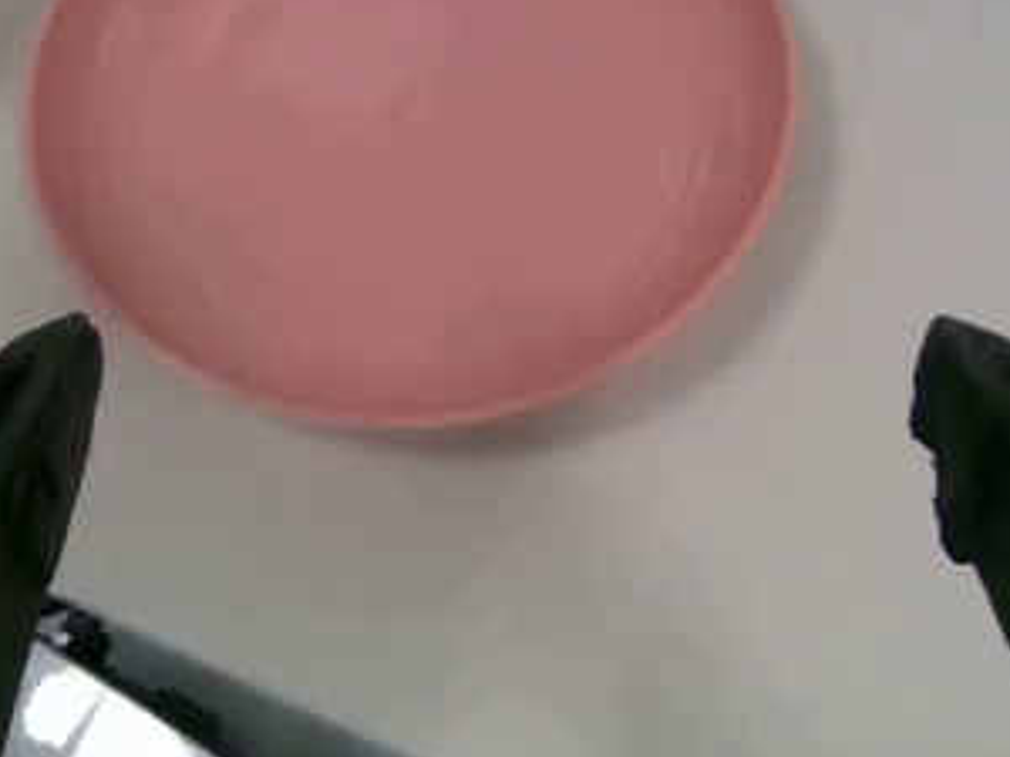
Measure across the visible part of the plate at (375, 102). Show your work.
Actual span ~ 16.7 cm
Opposite edges: (28, 102), (792, 102)
Apparent span = 792 - 28 = 764 px
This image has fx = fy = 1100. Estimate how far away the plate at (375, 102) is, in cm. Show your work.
Depth = focal length * actual span / apparent span = 1100 * 16.7 / 764 = 24.0 cm
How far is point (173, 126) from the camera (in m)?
0.260
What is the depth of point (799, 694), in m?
0.202
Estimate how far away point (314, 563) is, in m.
0.219
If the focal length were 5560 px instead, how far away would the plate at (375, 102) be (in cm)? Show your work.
Depth = focal length * actual span / apparent span = 5560 * 16.7 / 764 = 121.5 cm
